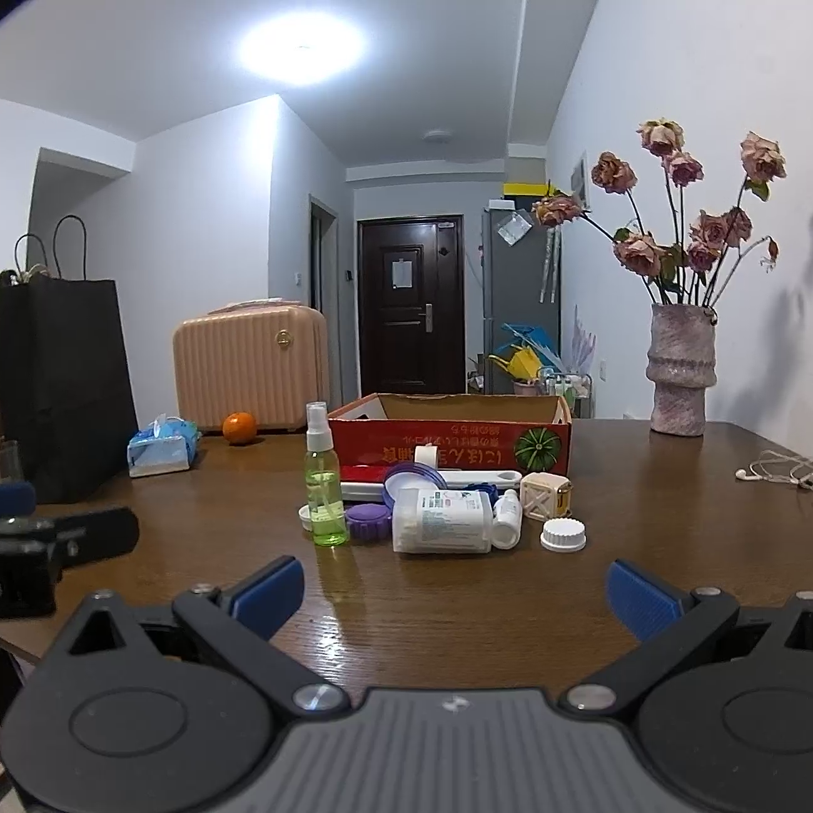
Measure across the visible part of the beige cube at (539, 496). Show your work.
Physical size ≈ 5.1 cm
Edge pixels: (520, 496), (570, 496)
Size in the image = 570 - 520 = 50 px
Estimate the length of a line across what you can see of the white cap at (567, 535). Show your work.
Physical size ≈ 4.1 cm
Edge pixels: (540, 535), (586, 535)
Size in the image = 586 - 540 = 46 px
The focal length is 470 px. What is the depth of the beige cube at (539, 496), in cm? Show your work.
Distance from the camera = focal length × physical size / size in the image = 470 × 5.1 / 50 = 47.9 cm
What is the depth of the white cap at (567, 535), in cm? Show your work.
Distance from the camera = focal length × physical size / size in the image = 470 × 4.1 / 46 = 41.9 cm
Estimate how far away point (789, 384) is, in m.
0.70
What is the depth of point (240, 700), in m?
0.06
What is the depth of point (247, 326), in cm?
78.4
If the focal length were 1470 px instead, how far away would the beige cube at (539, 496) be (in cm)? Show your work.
Distance from the camera = focal length × physical size / size in the image = 1470 × 5.1 / 50 = 149.9 cm
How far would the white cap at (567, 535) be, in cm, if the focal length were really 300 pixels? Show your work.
Distance from the camera = focal length × physical size / size in the image = 300 × 4.1 / 46 = 26.7 cm
